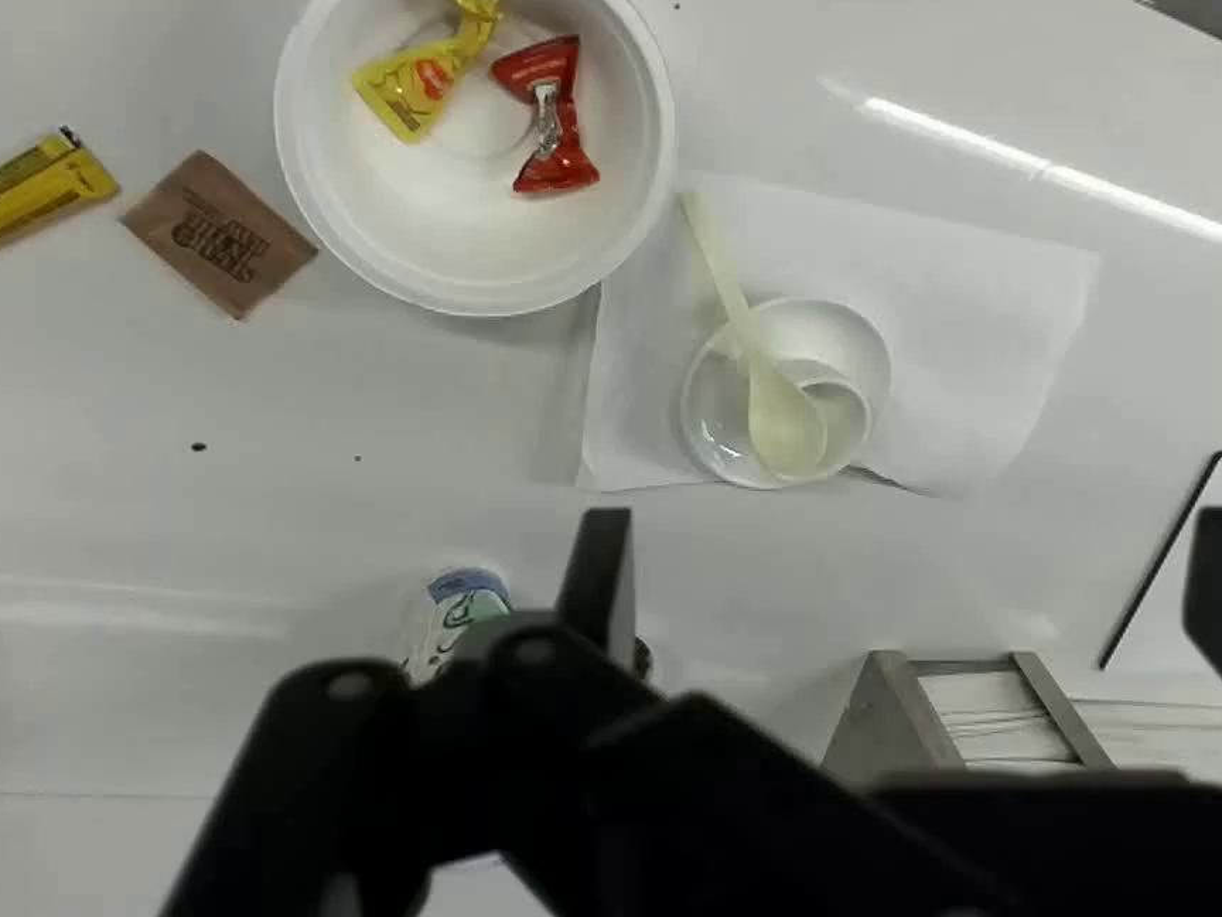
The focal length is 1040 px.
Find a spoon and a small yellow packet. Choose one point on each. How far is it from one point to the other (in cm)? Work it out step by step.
Spoon: at (731, 295), depth ≈ 50.0 cm
Small yellow packet: at (427, 75), depth ≈ 42.4 cm
Difference in the image plane ≈ 14.9 cm
Depth difference = 50.0 − 42.4 = 7.6 cm
Distance = √(difference in the image plane² + depth difference²) = √(14.9² + 7.6²) = 16.7 cm
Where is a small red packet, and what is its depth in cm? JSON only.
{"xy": [552, 125], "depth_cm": 45.6}
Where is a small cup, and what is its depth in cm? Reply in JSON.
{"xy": [853, 419], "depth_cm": 53.0}
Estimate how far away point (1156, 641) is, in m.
0.794
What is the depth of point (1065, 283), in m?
0.587
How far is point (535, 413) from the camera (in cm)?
54.5
